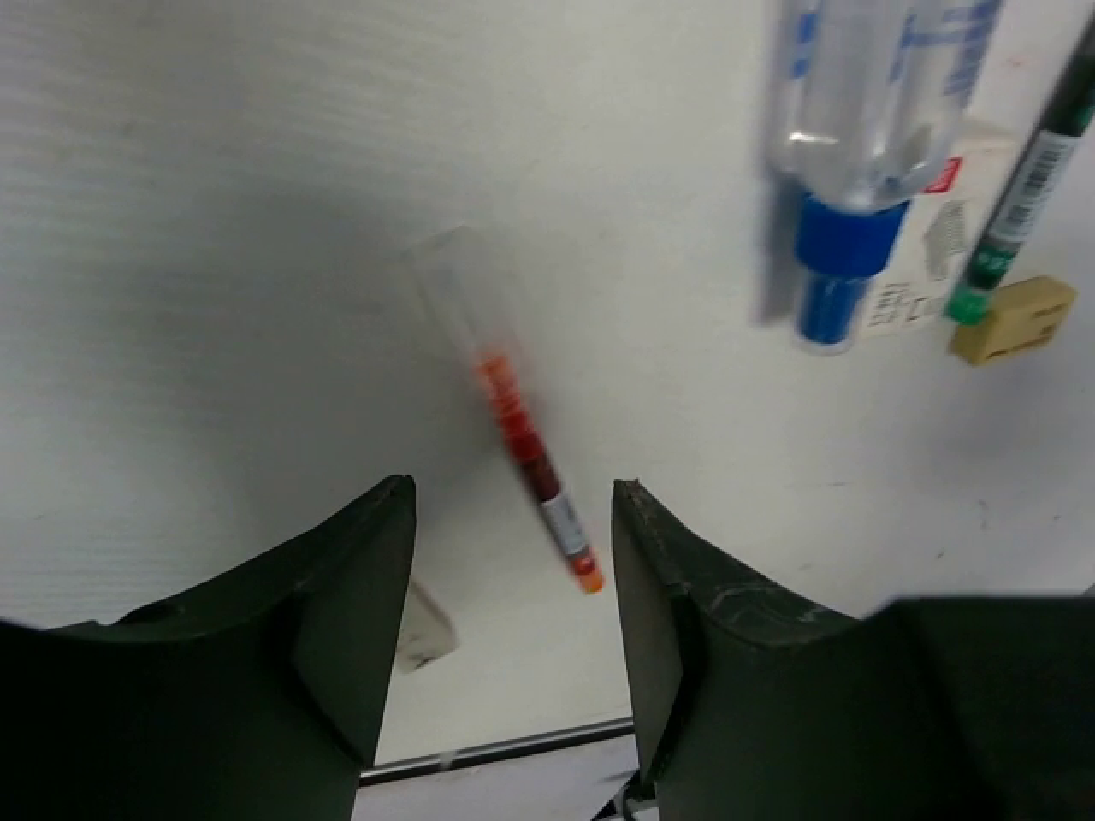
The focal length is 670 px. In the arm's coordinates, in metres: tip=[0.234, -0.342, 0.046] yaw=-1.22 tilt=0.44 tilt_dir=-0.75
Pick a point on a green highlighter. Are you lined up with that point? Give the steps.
Green highlighter: at (1066, 118)
Where the gripper would land: (467, 412)
Offset right in the image ≈ 0.166 m
Offset up in the image ≈ 0.057 m
Image right, in the arm's axes = (cos(yaw), sin(yaw)) = (cos(-1.22), sin(-1.22)) = (0.344, -0.939)
Image up, in the arm's axes = (-sin(yaw), cos(yaw)) = (0.939, 0.344)
Move = offset right · image right + offset up · image up = 0.166 · (0.344, -0.939) + 0.057 · (0.939, 0.344) = (0.111, -0.136) m
New position = tip + move = (0.234, -0.342) + (0.111, -0.136) = (0.345, -0.478) m
Length of the move = √(0.111² + (-0.136)²) = 0.176 m
Lined up (within 0.02 m)? 0.176 ≥ 0.02, so no
